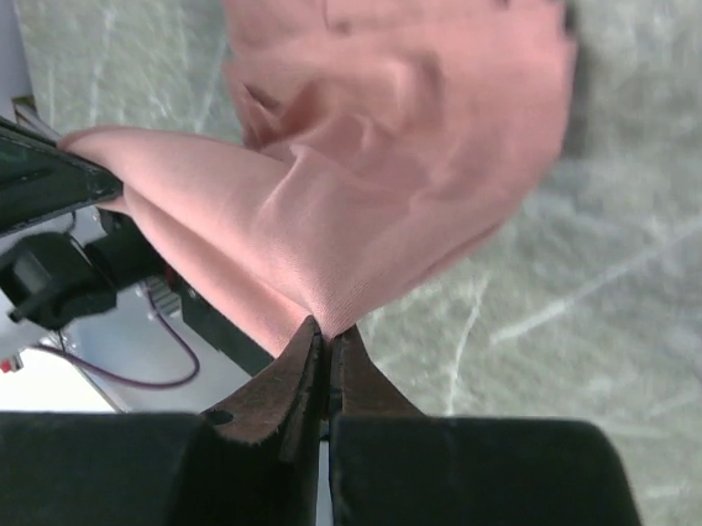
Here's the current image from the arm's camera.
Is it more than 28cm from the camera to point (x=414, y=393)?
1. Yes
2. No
1

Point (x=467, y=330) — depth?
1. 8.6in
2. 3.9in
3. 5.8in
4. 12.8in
4

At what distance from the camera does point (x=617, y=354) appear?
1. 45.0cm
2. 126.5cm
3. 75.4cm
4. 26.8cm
4

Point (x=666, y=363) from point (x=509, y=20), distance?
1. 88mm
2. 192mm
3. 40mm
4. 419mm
2

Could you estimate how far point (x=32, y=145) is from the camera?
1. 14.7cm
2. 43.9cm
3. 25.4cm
3

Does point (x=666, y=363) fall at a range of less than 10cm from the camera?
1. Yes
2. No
2

